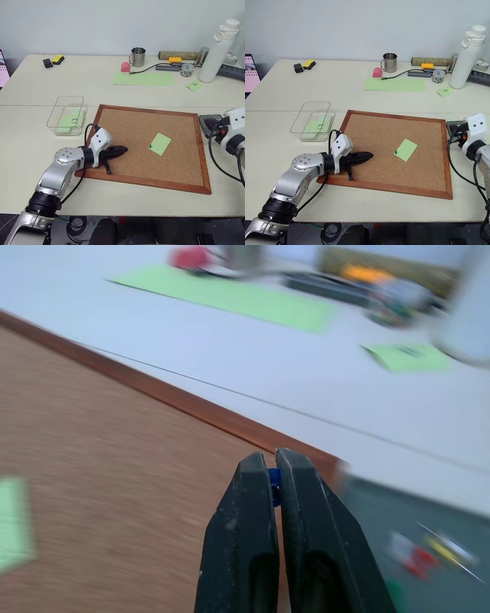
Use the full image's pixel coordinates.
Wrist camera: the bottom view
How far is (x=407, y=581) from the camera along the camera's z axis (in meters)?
0.15

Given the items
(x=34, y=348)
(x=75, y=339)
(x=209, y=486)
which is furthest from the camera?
(x=75, y=339)

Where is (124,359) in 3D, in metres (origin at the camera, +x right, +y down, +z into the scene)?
(-0.105, -0.062, 0.270)

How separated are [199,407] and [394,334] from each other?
0.28 metres

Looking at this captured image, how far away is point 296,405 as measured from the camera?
9.61 inches

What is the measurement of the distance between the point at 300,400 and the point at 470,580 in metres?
0.15

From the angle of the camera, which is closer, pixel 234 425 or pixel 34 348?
pixel 234 425

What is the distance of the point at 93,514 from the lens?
15.0 centimetres

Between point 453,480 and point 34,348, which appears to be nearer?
point 453,480

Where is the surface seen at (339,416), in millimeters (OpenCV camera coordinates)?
(78, -9, 239)

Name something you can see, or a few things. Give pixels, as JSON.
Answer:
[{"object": "small blue pushpin", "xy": [273, 475]}]

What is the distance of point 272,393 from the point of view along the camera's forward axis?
0.25 m

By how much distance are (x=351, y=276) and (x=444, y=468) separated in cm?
37.2

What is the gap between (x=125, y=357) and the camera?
0.27 m

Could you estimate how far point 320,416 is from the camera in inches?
9.33

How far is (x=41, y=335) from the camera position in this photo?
0.868 ft

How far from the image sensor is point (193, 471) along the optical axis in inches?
6.85

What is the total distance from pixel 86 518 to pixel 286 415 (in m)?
0.15
